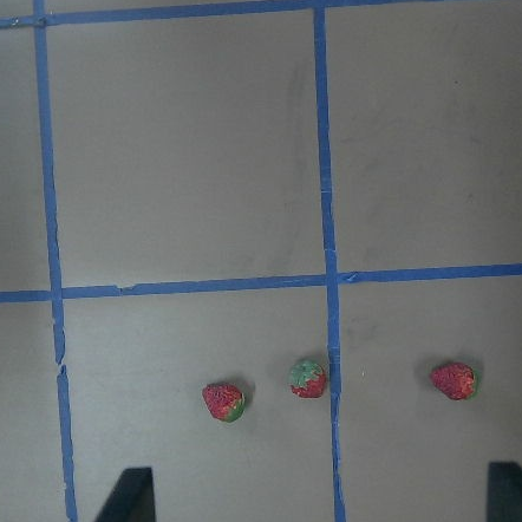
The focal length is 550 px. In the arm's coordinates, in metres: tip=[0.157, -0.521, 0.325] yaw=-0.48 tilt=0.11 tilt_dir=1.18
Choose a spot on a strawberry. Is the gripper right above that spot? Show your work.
Strawberry: at (306, 373)
Spot straight below the gripper: (298, 348)
Offset right in the image ≈ 0.007 m
Offset up in the image ≈ -0.019 m
Image right, in the arm's axes = (cos(yaw), sin(yaw)) = (cos(-0.48), sin(-0.48)) = (0.887, -0.462)
Image up, in the arm's axes = (-sin(yaw), cos(yaw)) = (0.462, 0.887)
Move = offset right × image right + offset up × image up = 0.007 × (0.887, -0.462) + (-0.019) × (0.462, 0.887) = (-0.003, -0.020) m
Target = tip + move = (0.157, -0.521) + (-0.003, -0.020) = (0.154, -0.541) m
Length of the move = √((-0.003)² + (-0.020)²) = 0.02022 m
Lined up (within 0.02 m)? 0.02022 ≥ 0.02, so no
